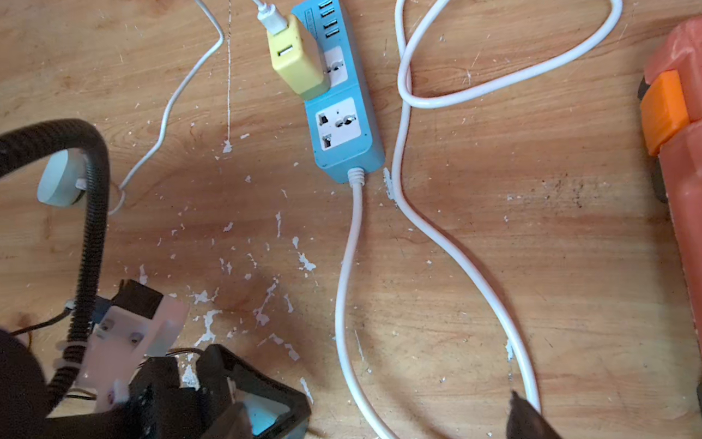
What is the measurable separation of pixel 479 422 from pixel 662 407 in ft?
0.336

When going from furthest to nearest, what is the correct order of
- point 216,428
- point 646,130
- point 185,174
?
point 185,174
point 646,130
point 216,428

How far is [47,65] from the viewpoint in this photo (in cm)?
53.9

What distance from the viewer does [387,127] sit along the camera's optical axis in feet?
1.003

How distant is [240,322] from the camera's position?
0.317 meters

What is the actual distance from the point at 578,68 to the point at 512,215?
0.377 feet

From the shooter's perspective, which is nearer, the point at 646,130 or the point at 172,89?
the point at 646,130

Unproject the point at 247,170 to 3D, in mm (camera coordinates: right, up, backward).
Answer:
(-96, 43, -354)

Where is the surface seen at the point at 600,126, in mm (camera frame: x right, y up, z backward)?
(175, 60, -240)

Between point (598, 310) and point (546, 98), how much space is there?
144mm

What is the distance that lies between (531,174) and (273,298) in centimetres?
22.1

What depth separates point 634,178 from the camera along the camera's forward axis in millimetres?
224

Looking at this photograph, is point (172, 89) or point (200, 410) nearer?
point (200, 410)

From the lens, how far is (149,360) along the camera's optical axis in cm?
19.8

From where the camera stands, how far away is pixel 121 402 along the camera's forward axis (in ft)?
0.636

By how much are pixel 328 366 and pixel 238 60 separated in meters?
0.301

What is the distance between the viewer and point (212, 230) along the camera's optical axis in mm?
353

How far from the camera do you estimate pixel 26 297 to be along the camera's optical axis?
16.97 inches

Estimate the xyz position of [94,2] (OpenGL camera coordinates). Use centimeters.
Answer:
(-35.3, 28.1, -53.5)

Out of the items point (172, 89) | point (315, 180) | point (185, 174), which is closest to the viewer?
point (315, 180)

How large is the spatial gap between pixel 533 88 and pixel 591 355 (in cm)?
17.9

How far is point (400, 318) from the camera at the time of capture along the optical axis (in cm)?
26.5

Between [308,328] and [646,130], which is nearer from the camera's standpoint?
[646,130]
